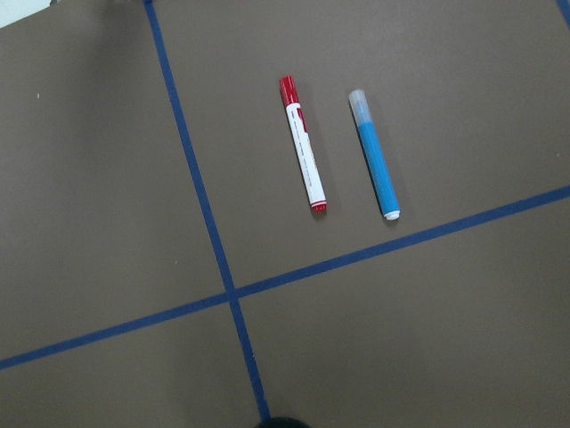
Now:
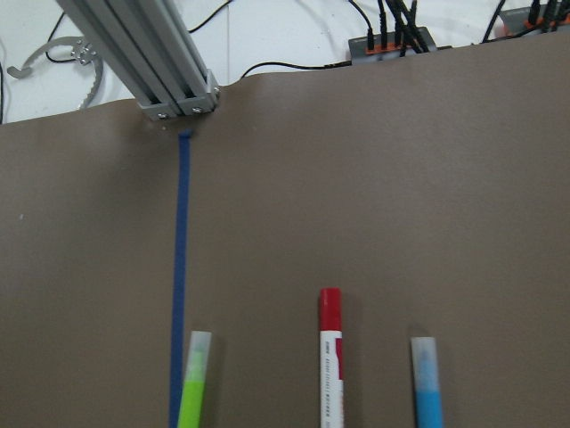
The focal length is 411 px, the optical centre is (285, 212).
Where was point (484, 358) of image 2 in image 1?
[399, 93]
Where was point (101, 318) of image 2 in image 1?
[125, 149]
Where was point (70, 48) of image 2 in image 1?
out of view
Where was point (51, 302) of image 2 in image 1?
[83, 149]
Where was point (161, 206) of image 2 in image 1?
[146, 58]
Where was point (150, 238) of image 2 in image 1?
[144, 83]
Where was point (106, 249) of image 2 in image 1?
[113, 101]
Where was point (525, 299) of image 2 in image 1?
[421, 48]
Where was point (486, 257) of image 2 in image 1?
[390, 27]
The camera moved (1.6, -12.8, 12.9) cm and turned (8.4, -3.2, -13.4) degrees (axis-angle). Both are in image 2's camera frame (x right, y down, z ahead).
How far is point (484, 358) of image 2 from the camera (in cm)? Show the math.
Same point in image 1: (399, 93)
Lens distortion: small
Without the rotation = (399, 93) rotated by (-8.4, 3.2, 13.4) degrees = (438, 186)
Shift in y = 186 - 358 = -172 px
Pixels from centre = 186 - 212 = -26 px
Depth = (focal length × move down - pixels from centre × move ahead) / shift = (411 × (-12.8) - (-26) × 12.9) / (-172) = (-5260.8 - (-335.4)) / (-172) = -4925.4 / (-172) = 28.6 cm
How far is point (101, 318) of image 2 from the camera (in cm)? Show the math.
Same point in image 1: (125, 149)
Lens distortion: small
Without the rotation = (125, 149) rotated by (-8.4, 3.2, 13.4) degrees = (165, 178)
Shift in y = 178 - 318 = -140 px
Pixels from centre = 178 - 212 = -34 px
Depth = (focal length × move down - pixels from centre × move ahead) / shift = (411 × (-12.8) - (-34) × 12.9) / (-140) = (-5260.8 - (-438.6)) / (-140) = -4822.2 / (-140) = 34.4 cm
